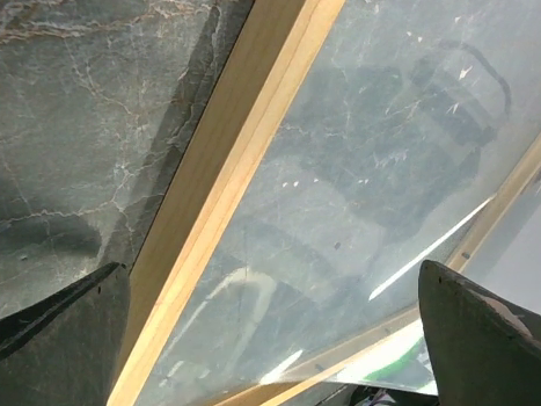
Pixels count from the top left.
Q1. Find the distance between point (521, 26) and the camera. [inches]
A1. 10.6

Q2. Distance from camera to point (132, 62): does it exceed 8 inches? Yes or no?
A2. no

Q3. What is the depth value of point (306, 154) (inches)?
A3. 7.8

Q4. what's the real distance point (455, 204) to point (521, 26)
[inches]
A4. 6.6

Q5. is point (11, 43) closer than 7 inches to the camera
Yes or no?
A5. yes

